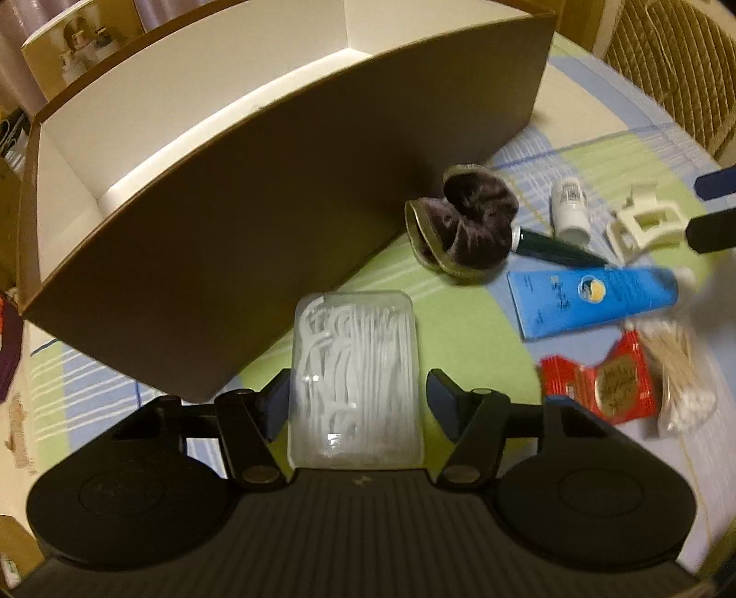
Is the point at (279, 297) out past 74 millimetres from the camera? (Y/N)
Y
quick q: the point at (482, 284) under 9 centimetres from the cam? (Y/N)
N
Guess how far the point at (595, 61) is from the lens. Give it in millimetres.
Somewhere near 344 millimetres.
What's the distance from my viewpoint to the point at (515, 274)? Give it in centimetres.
18.6 centimetres from the camera.
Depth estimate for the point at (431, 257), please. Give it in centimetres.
Roughly 17.8 centimetres from the viewpoint.
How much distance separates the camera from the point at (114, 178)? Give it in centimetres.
Somewhere near 24.9 centimetres.
